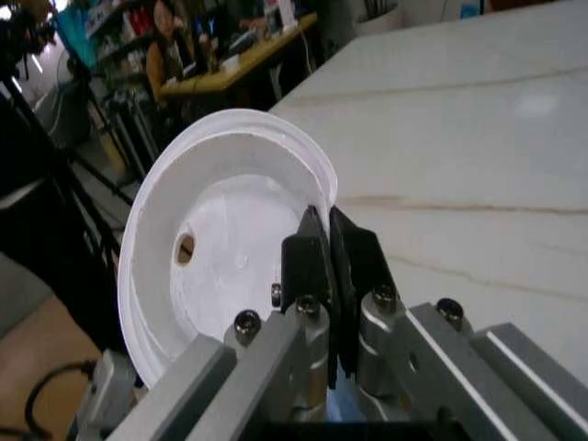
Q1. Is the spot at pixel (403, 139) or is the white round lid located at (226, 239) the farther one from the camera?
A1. The spot at pixel (403, 139) is more distant.

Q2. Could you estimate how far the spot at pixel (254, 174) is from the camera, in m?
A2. 0.154 m or so.

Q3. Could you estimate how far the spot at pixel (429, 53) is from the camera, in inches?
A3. Roughly 29.2 in from the viewpoint.

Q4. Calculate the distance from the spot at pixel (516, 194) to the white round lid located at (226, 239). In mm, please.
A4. The distance is about 372 mm.

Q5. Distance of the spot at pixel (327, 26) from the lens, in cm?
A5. Estimated at 300.1 cm.

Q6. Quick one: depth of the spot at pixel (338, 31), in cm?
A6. It's 305.6 cm away.

